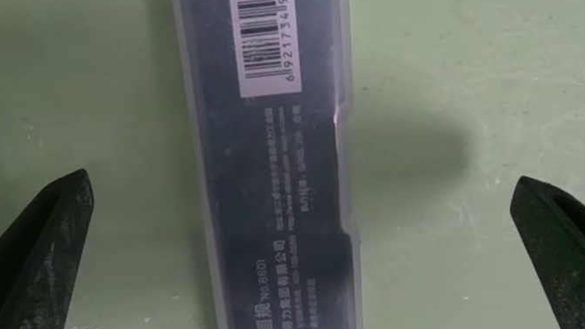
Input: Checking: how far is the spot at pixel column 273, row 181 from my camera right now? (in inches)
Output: 4.9 in.
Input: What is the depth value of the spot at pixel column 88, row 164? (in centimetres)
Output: 13.5 cm.
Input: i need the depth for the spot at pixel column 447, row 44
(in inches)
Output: 5.4 in.
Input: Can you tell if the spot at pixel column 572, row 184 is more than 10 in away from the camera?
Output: No.
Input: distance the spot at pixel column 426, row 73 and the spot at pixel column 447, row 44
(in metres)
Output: 0.008 m.
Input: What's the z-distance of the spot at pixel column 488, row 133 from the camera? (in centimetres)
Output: 14.4 cm.
